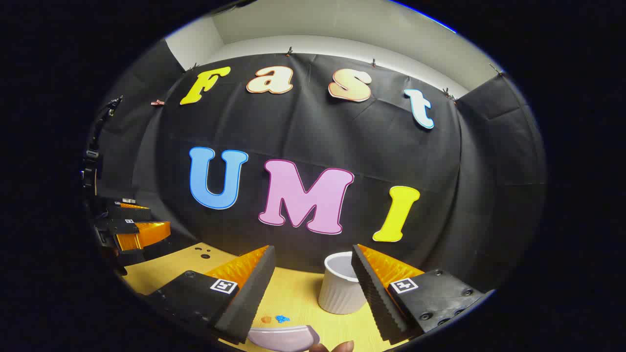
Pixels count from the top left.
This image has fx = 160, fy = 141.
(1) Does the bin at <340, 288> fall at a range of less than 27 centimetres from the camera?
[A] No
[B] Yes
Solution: [A]
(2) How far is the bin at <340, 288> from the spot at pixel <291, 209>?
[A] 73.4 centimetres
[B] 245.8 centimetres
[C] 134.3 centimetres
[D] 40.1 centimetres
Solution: [D]
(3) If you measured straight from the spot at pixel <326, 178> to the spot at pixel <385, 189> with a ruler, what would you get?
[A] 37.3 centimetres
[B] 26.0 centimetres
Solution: [B]
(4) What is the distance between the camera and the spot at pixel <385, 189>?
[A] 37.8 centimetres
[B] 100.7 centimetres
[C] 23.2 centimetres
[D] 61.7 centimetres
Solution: [D]
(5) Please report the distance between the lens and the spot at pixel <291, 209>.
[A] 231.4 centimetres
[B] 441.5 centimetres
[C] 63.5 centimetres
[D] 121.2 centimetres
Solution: [C]
